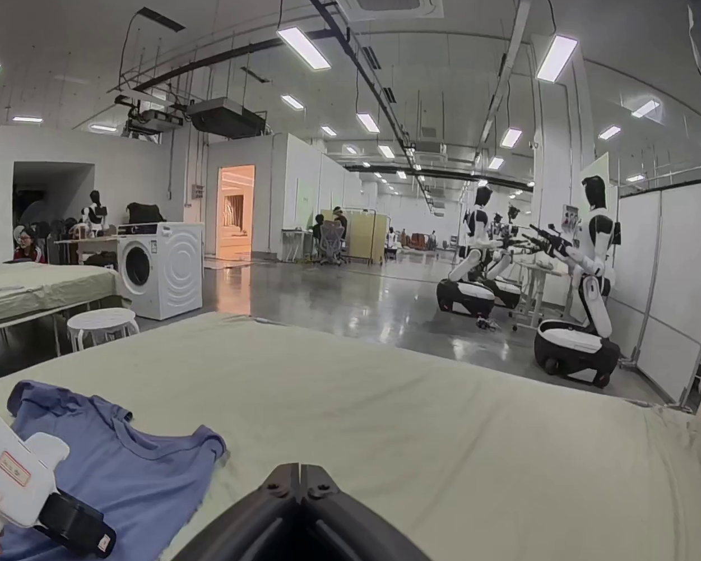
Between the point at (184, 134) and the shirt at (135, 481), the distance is 8.5m.
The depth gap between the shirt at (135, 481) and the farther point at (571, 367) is 1.7m.
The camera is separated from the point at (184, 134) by 6.8m.
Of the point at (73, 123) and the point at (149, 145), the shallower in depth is the point at (73, 123).
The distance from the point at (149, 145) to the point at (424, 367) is 8.3m.
